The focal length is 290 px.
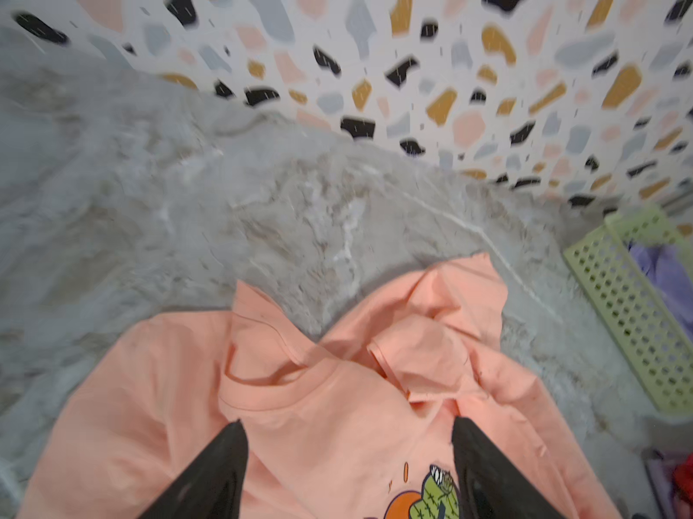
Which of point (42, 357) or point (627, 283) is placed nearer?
point (42, 357)

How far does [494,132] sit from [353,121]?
0.23 m

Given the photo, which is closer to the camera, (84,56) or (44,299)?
(44,299)

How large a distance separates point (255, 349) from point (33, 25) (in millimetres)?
446

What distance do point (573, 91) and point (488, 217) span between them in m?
0.20

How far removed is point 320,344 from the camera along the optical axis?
29.9cm

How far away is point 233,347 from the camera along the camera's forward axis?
0.815 feet

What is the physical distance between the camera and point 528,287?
0.44m

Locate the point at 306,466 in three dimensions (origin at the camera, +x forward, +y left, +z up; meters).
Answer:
(0.211, 0.030, -0.144)

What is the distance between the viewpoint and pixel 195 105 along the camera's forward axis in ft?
1.26

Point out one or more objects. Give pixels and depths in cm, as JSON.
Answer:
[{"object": "cloth", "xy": [323, 405], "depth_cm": 24.1}, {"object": "pale green basket", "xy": [643, 315], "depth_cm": 41.9}]

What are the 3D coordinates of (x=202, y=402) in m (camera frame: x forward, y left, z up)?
(0.250, 0.124, -0.116)

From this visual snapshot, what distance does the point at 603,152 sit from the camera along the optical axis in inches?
20.02

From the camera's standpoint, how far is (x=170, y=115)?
367mm

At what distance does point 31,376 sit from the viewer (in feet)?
0.73

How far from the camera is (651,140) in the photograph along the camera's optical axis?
1.600 feet

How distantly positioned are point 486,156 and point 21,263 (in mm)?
611

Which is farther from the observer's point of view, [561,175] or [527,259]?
[561,175]
